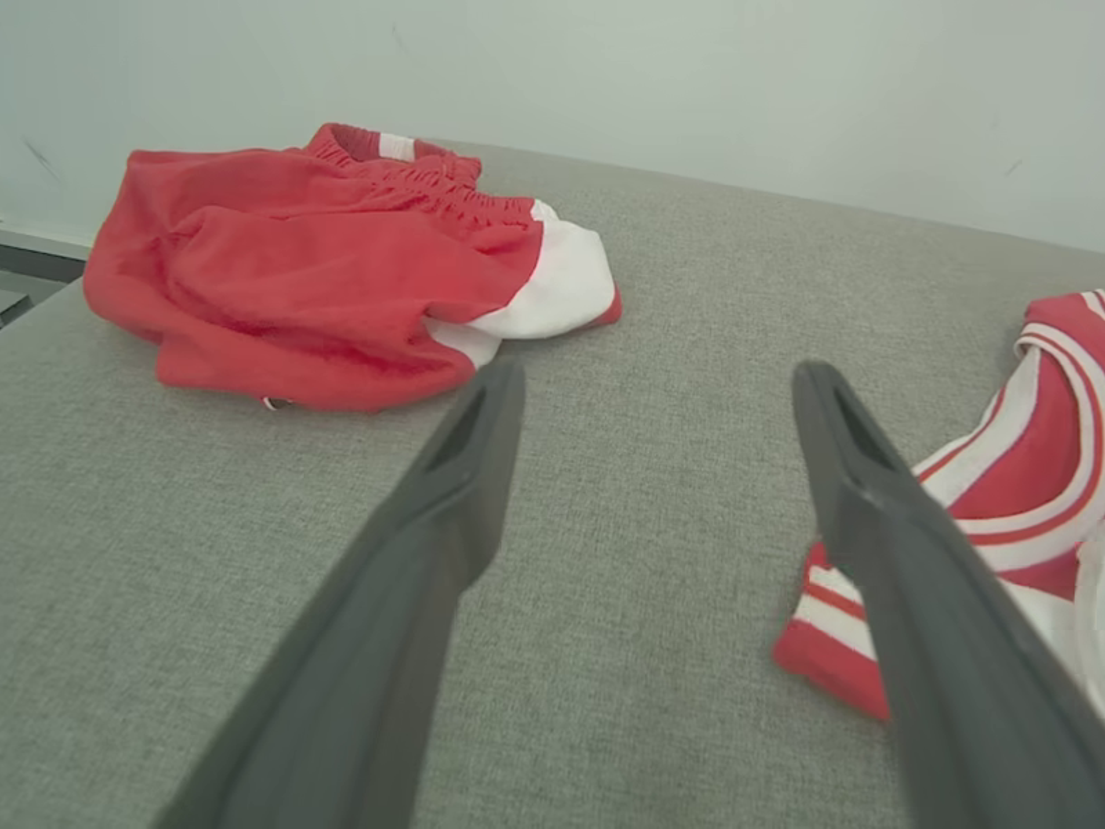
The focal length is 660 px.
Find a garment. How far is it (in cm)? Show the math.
Pixel: (322, 271)
Endpoints: (90, 256), (611, 278)
Apparent size = √((611 - 90)² + (278 - 256)²) = 521 px
Physical size ≈ 21.0 cm
Distance from the camera = focal length · physical size / apparent size = 660 · 21.0 / 521 = 26.6 cm
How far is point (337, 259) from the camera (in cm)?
26.0
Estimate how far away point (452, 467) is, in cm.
8.3
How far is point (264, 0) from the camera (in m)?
0.618
